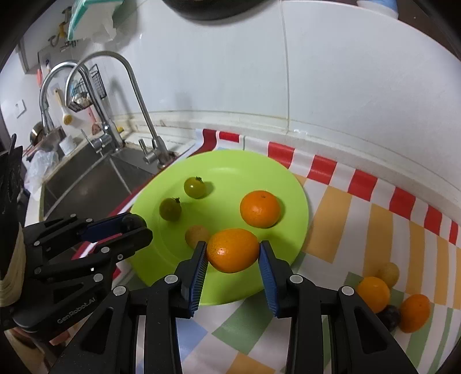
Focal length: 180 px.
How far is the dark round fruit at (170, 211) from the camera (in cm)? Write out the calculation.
Actual size ≈ 2.7 cm
Opposite edges: (170, 198), (170, 221)
Size in pixels = 221 - 198 = 23 px
Depth = focal length × actual size / size in pixels = 180 × 2.7 / 23 = 21.1 cm
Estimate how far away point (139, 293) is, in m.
0.065
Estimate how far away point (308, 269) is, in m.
0.150
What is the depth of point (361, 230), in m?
0.165
